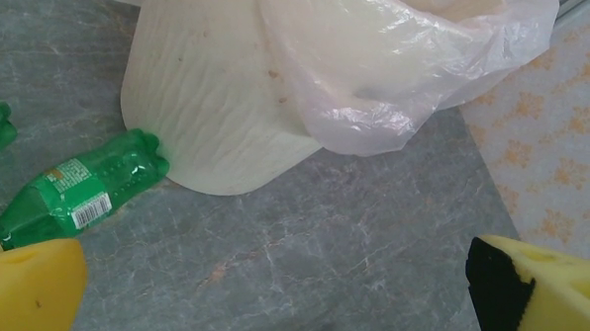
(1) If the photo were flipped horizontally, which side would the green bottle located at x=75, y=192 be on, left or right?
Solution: Right
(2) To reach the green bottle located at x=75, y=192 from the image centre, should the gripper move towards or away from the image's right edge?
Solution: Away from
